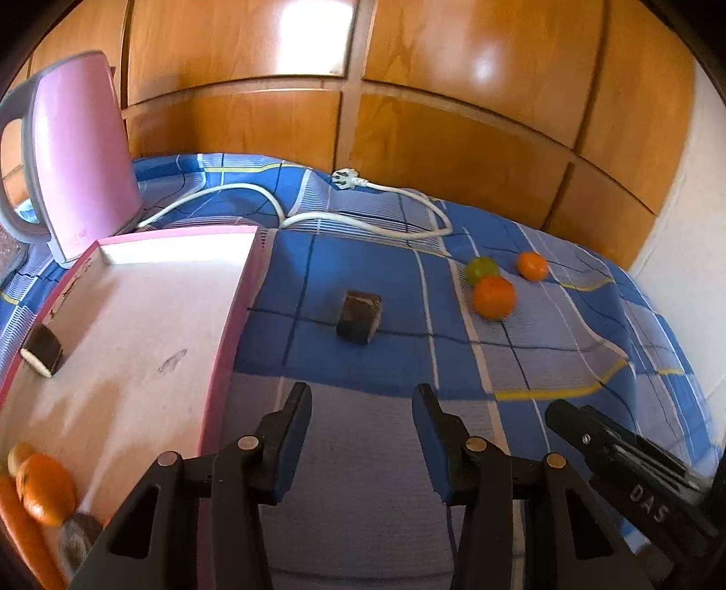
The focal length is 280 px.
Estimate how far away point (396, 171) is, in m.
0.37
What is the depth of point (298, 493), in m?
0.11
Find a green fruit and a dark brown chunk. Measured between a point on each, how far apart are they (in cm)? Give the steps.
Green fruit: pixel (483, 268), depth ≈ 23.3 cm
Dark brown chunk: pixel (358, 315), depth ≈ 17.1 cm
Gap across the image ≈ 12.0 cm
Depth gap = 23.3 - 17.1 = 6.2 cm
Total distance = sqrt(gap across the image^2 + depth gap^2) = sqrt(12.0^2 + 6.2^2) = 13.5 cm
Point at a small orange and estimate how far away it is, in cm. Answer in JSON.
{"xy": [532, 266], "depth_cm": 27.0}
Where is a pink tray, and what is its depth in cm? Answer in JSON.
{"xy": [236, 290], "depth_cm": 14.8}
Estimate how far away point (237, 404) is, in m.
0.14
